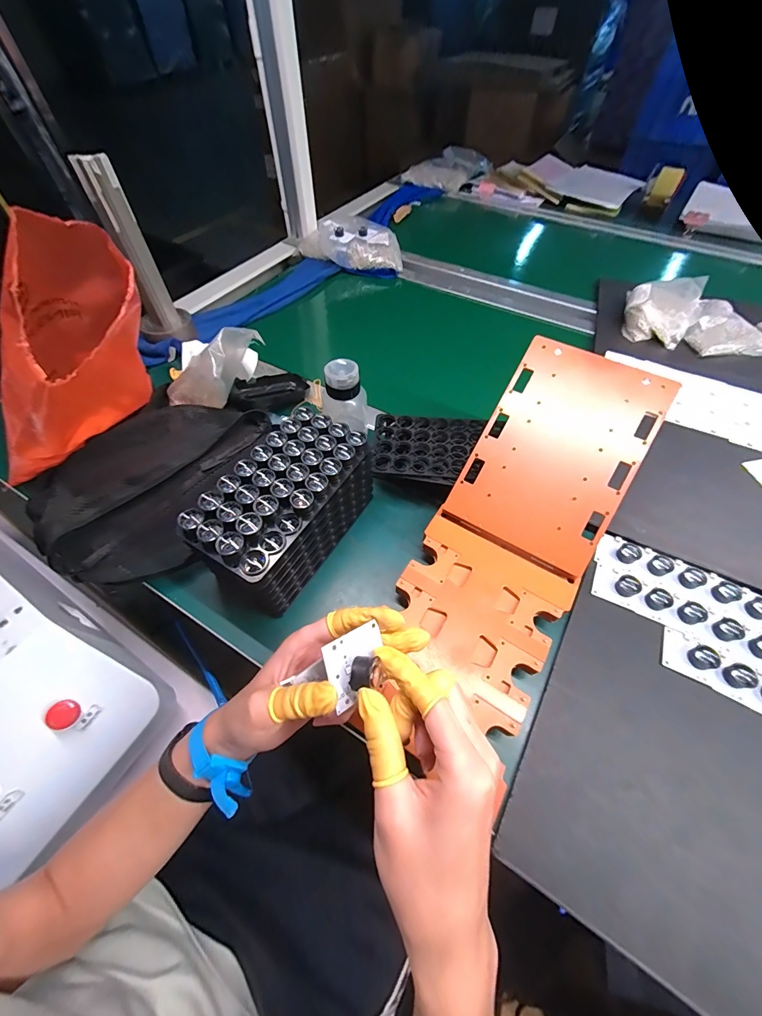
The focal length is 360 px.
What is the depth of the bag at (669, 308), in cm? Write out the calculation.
Opposite edges: (623, 312), (698, 312)
True size: about 14.3 cm
Apparent size = 698 - 623 = 75 px
Distance from the camera = focal length * true size / apparent size = 360 * 14.3 / 75 = 68.6 cm
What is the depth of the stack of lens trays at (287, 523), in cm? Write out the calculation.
Opposite edges: (218, 581), (365, 434)
True size: about 23.3 cm
Apparent size = sqrt((365 - 218)^2 + (581 - 434)^2) = 208 px
Distance from the camera = focal length * true size / apparent size = 360 * 23.3 / 208 = 40.3 cm
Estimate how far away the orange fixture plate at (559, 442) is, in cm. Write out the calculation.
Opposite edges: (612, 361), (511, 551)
True size: about 23.9 cm
Apparent size = sqrt((612 - 511)^2 + (551 - 361)^2) = 215 px
Distance from the camera = focal length * true size / apparent size = 360 * 23.9 / 215 = 40.0 cm
